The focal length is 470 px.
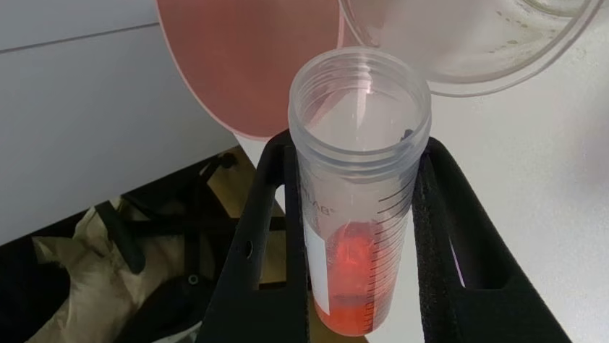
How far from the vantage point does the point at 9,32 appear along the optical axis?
351 millimetres

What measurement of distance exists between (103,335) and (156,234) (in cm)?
25.2

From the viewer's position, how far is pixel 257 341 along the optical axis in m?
0.07

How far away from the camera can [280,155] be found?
0.12m

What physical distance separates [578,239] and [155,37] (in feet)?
1.33

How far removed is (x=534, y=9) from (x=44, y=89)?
1.345 feet

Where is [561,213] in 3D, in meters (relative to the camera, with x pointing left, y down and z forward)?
(-0.130, 0.021, 0.232)

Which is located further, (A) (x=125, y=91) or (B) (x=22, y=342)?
(B) (x=22, y=342)

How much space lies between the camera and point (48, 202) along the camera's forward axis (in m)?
0.64

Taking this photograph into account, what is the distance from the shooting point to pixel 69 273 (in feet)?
3.37

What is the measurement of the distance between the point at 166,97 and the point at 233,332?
1.793 ft

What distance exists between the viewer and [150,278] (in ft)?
3.55

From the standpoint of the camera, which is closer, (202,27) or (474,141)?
(474,141)

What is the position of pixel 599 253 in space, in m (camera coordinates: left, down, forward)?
(-0.145, 0.040, 0.225)

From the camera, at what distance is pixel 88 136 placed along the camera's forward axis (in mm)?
552

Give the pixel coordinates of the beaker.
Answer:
(437, 14)

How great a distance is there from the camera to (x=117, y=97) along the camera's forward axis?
1.696ft

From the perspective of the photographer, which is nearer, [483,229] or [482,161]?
[483,229]
